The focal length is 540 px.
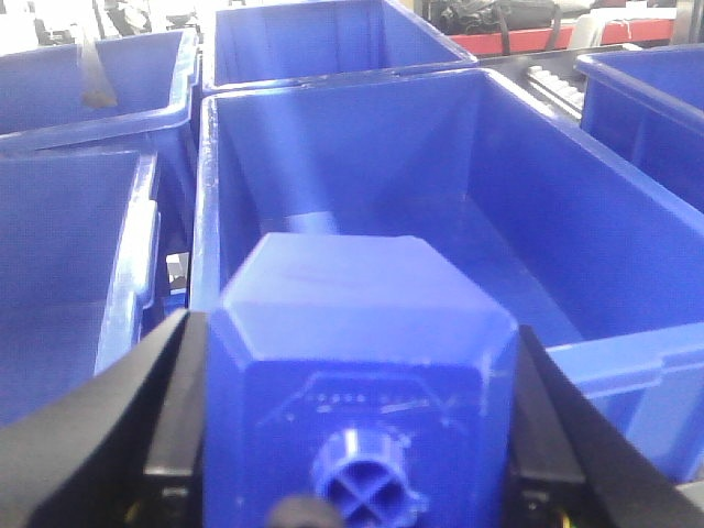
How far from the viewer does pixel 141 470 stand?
7.4cm

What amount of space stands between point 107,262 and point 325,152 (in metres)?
0.281

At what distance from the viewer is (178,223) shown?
56.4cm

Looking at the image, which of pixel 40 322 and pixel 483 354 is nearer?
pixel 483 354

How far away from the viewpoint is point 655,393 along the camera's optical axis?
31.2cm

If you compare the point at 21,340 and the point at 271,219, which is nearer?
the point at 21,340

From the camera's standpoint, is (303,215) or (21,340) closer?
(21,340)

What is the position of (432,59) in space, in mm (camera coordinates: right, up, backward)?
(136, 263, -794)

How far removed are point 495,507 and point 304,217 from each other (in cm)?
63.3

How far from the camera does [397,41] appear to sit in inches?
37.71

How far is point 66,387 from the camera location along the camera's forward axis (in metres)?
0.490

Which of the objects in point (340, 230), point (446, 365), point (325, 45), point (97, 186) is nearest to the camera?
point (446, 365)

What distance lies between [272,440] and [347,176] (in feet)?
2.074

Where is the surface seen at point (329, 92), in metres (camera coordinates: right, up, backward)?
(-0.012, 0.174, -0.640)

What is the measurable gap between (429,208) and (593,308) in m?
0.269

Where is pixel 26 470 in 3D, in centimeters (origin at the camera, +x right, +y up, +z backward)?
(-3.5, -2.6, -6.1)

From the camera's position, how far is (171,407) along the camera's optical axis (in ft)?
0.282

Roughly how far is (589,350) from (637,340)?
30mm

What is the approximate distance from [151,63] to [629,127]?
0.642m

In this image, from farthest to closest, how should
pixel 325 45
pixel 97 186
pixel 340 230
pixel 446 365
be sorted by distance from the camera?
1. pixel 325 45
2. pixel 340 230
3. pixel 97 186
4. pixel 446 365

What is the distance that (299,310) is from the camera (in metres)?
0.079

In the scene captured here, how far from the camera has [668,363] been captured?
293 mm

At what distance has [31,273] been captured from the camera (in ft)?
1.834
